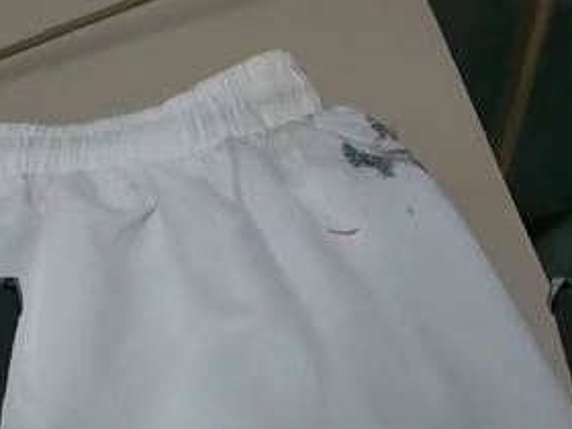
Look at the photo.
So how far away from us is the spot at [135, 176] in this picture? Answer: 25.4 centimeters
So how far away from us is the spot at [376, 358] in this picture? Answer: 21.0 centimeters
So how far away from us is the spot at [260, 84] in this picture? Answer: 26.2 centimeters
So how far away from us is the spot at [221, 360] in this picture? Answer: 21.3 centimeters
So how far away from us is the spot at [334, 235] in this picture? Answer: 23.1 centimeters
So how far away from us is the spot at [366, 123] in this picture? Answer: 25.0 centimeters
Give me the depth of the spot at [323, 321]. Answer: 21.9 centimeters
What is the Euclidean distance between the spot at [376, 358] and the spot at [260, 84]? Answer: 10.0 centimeters
